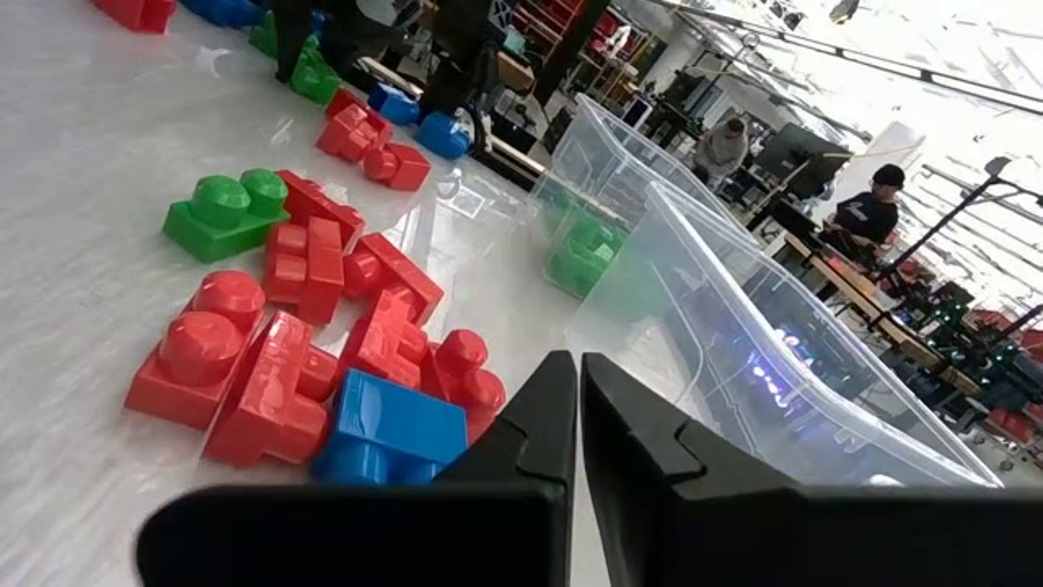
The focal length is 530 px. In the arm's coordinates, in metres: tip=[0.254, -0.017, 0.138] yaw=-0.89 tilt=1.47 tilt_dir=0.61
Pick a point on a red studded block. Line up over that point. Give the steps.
Red studded block: pixel (269, 423)
Going straight down, the gripper lands: below the image
Offset right in the image ≈ -0.049 m
Offset up in the image ≈ 0.067 m
Image right, in the arm's axes = (cos(yaw), sin(yaw)) = (cos(-0.89), sin(-0.89)) = (0.629, -0.777)
Image up, in the arm's axes = (-sin(yaw), cos(yaw)) = (0.777, 0.629)
Move = offset right × image right + offset up × image up = -0.049 × (0.629, -0.777) + 0.067 × (0.777, 0.629) = (0.021, 0.080) m
Goal = tip + move = (0.254, -0.017) + (0.021, 0.080) = (0.275, 0.063) m
Length of the move = √(0.021² + 0.080²) = 0.083 m
Lined up to begin with (within 0.02 m)? 0.083 ≥ 0.02, so no
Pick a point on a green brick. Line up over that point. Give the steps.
Green brick: pixel (219, 222)
Going straight down, the gripper lands: below the image
Offset right in the image ≈ -0.127 m
Offset up in the image ≈ 0.183 m
Image right, in the arm's axes = (cos(yaw), sin(yaw)) = (cos(-0.89), sin(-0.89)) = (0.629, -0.777)
Image up, in the arm's axes = (-sin(yaw), cos(yaw)) = (0.777, 0.629)
Move = offset right × image right + offset up × image up = -0.127 × (0.629, -0.777) + 0.183 × (0.777, 0.629) = (0.062, 0.214) m
Goal = tip + move = (0.254, -0.017) + (0.062, 0.214) = (0.316, 0.197) m
Length of the move = √(0.062² + 0.214²) = 0.223 m
Lined up to begin with (within 0.02 m)? 0.223 ≥ 0.02, so no
